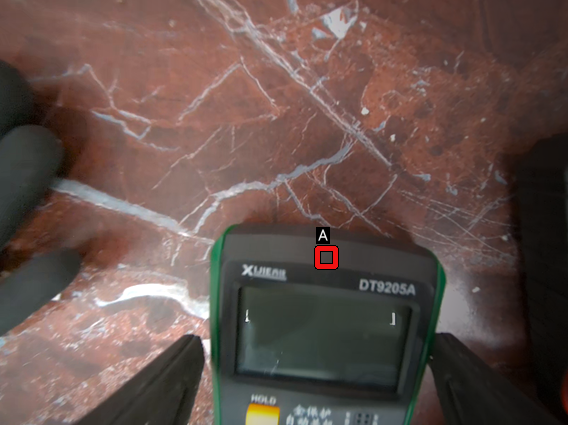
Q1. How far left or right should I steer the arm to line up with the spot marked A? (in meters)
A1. 0.004 m right

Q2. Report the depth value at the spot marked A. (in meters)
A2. 0.084 m

